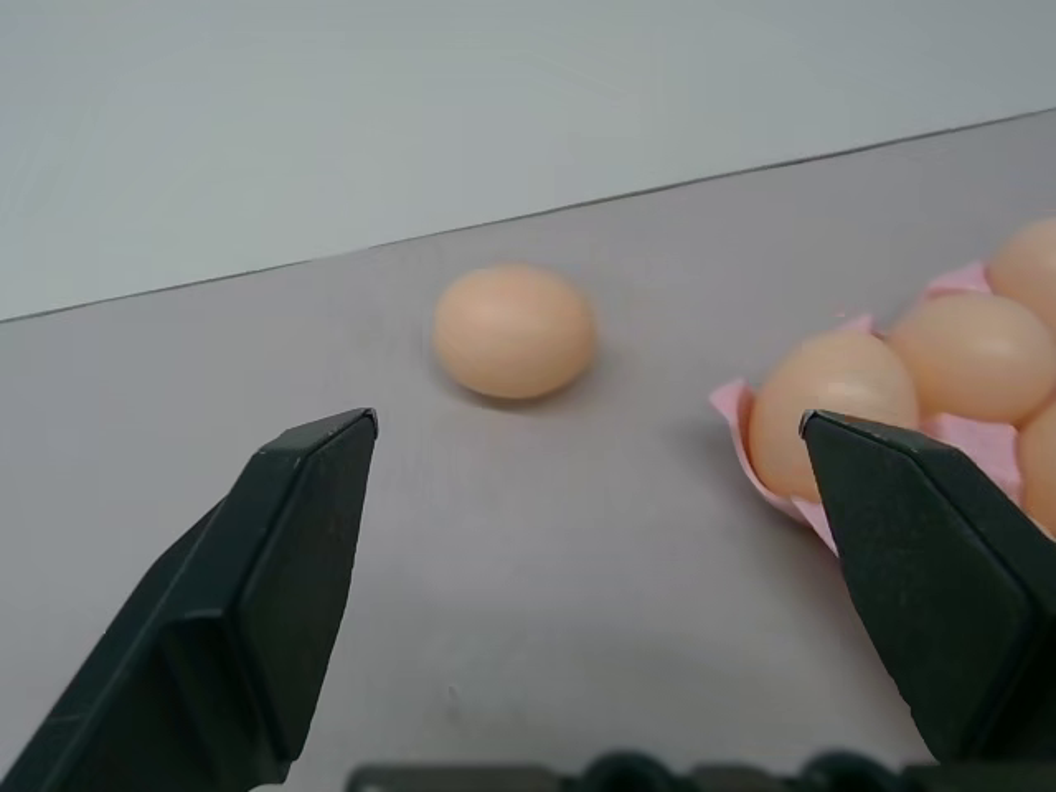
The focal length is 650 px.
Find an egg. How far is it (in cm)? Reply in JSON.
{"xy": [515, 332], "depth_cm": 19.1}
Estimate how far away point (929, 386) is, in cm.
16.3
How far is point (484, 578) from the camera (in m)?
0.166
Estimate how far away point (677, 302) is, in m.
0.226
